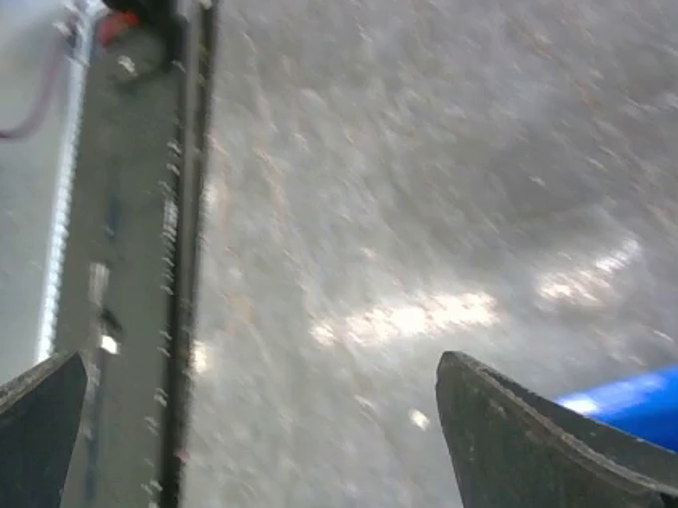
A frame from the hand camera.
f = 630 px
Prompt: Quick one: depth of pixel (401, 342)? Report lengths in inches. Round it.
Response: approx. 13 in

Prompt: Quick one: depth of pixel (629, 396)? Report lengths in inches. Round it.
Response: approx. 8 in

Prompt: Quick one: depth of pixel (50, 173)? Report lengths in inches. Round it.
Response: approx. 21 in

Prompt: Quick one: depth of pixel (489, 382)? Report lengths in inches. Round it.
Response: approx. 5 in

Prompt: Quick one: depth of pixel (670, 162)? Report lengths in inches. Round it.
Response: approx. 12 in

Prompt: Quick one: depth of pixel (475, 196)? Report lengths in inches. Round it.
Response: approx. 14 in

